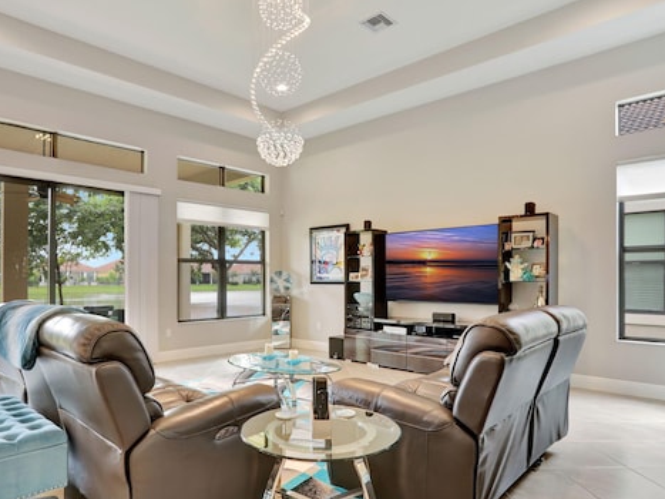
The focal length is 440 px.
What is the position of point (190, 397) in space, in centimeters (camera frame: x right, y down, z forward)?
(-92, 95, 275)

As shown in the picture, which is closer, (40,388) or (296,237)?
(40,388)

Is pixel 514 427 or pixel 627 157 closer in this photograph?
pixel 514 427

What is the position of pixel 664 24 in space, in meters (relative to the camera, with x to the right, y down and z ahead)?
(3.21, -2.17, 4.49)

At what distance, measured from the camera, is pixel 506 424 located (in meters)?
2.31

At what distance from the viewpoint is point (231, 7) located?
14.7 feet

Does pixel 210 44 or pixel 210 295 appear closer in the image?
pixel 210 44

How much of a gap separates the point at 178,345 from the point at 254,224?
2410 millimetres

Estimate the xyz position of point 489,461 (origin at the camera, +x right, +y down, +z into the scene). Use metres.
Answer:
(0.76, 1.04, 2.14)

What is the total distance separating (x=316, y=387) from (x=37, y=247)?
4929mm

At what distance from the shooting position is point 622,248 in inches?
191

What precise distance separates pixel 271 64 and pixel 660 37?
4087 mm

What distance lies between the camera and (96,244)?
5.81 meters

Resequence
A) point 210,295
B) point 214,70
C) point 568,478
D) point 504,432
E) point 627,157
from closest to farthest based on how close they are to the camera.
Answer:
point 504,432, point 568,478, point 627,157, point 214,70, point 210,295

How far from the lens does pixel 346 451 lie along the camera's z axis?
5.78ft

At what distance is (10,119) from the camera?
4936 millimetres

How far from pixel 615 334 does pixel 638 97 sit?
2.47m

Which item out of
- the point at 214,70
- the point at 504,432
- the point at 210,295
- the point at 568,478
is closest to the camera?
the point at 504,432

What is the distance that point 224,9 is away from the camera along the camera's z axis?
4490 millimetres

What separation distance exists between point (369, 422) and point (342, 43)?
4472 millimetres

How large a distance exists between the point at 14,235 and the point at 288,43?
158 inches

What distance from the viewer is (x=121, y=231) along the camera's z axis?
601cm

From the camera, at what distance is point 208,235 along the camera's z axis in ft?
23.0
